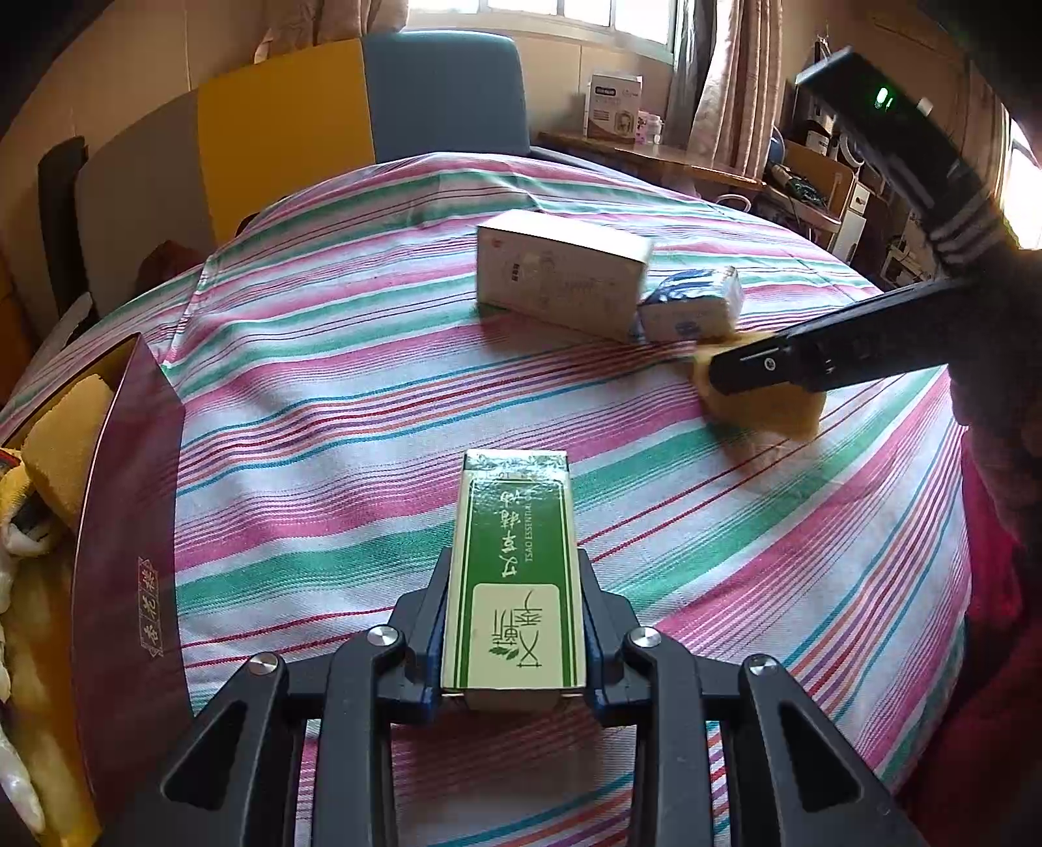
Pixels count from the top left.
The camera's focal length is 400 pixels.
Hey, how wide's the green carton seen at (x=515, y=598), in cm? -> I'd estimate 3.0 centimeters.
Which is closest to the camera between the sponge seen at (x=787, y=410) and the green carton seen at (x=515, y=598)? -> That's the green carton.
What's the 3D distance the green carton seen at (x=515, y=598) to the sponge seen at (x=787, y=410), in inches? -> Around 6.1 inches.
